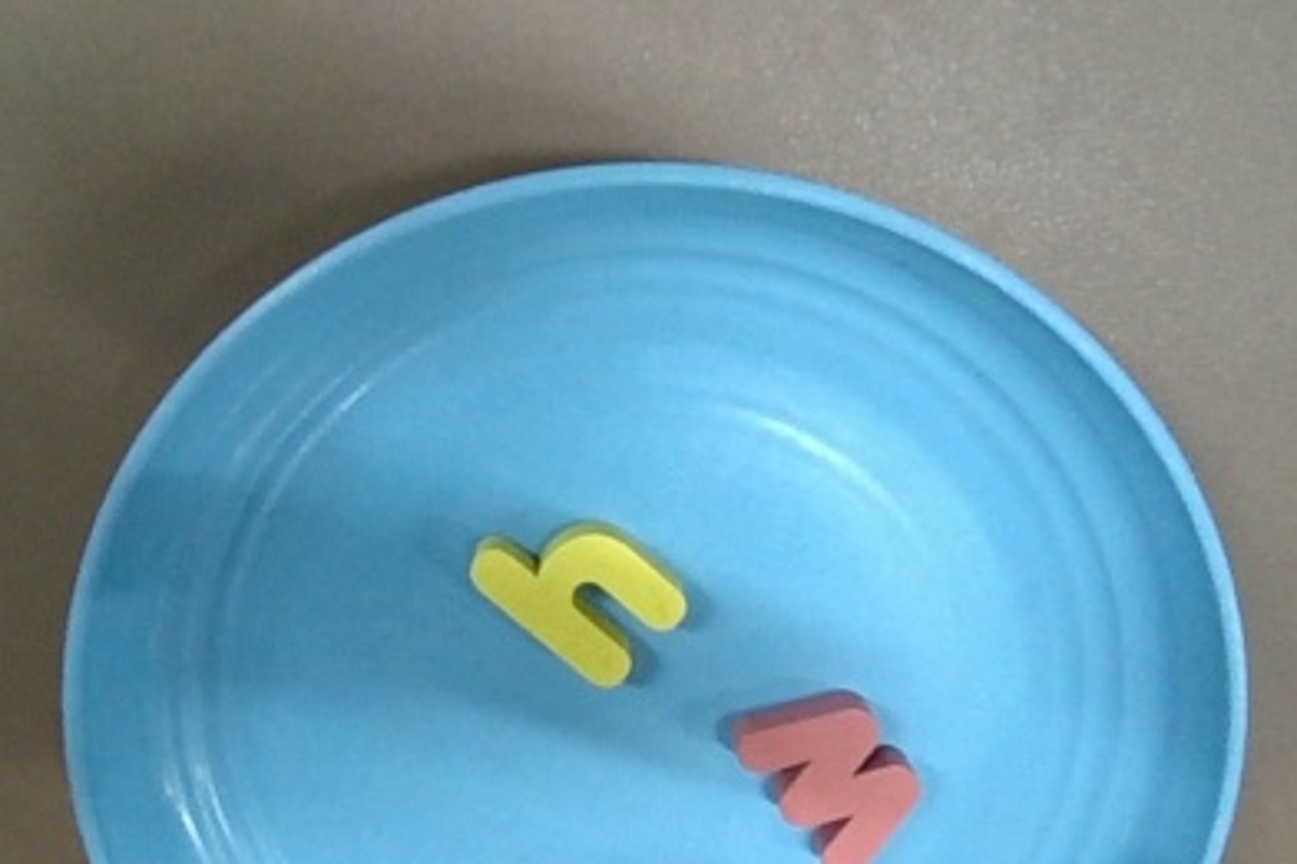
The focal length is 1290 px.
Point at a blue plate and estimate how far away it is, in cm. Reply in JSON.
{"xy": [229, 716], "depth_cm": 22.9}
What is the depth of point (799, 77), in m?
0.205
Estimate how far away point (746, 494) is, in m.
0.221
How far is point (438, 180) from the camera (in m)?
0.210
